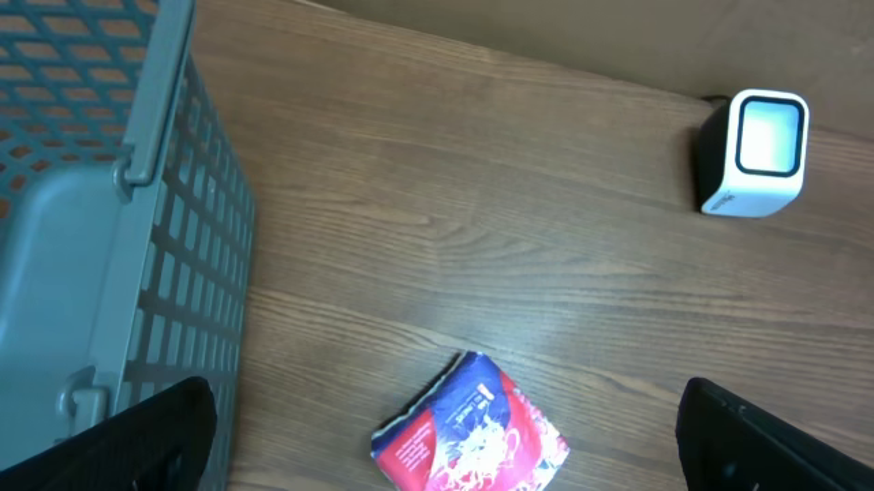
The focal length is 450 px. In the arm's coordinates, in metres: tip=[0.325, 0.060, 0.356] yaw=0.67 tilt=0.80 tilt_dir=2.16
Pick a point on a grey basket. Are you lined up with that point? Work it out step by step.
Grey basket: pixel (129, 205)
Going straight down, the gripper lands at: (405, 401)
Gap right in the picture ≈ -0.138 m
Gap up in the picture ≈ 0.086 m
Picture right, in the arm's axes = (cos(yaw), sin(yaw)) = (cos(0.67), sin(0.67)) = (0.784, 0.621)
Picture up, in the arm's axes = (-sin(yaw), cos(yaw)) = (-0.621, 0.784)
Move = gap right × picture right + gap up × picture up = -0.138 × (0.784, 0.621) + 0.086 × (-0.621, 0.784) = (-0.162, -0.018) m
Goal = tip + move = (0.325, 0.060) + (-0.162, -0.018) = (0.163, 0.042) m
Length of the move = √((-0.162)² + (-0.018)²) = 0.163 m
Lined up (within 0.02 m)? 0.163 ≥ 0.02, so no
